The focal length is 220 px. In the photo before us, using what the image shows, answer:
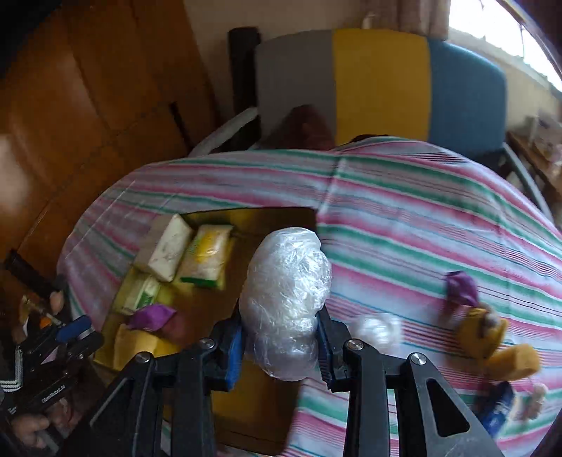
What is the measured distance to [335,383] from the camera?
0.063 metres

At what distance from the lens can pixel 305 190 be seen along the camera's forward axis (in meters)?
0.384

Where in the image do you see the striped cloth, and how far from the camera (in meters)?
[403,218], 0.306 meters

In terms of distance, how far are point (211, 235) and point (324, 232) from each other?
6.62 inches

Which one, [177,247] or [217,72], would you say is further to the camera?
[217,72]

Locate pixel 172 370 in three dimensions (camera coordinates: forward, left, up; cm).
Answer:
(6.4, 4.0, -4.6)

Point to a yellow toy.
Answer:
[483, 329]

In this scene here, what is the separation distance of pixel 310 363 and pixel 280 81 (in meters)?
1.022

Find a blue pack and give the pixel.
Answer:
[500, 407]

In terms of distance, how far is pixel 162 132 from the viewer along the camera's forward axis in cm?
94.9

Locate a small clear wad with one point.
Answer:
[377,329]

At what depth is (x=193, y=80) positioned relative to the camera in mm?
978

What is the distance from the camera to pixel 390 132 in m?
0.696

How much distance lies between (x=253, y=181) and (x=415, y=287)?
35.4cm

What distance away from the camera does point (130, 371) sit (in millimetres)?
54

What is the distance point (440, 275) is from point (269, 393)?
0.265 metres

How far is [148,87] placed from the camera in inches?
29.39

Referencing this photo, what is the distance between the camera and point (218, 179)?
0.473 meters

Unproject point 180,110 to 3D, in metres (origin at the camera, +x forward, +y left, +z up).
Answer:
(0.991, 0.583, 0.794)

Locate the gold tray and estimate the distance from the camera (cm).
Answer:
(260,404), 18.6 cm

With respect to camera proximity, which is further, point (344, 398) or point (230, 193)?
point (230, 193)
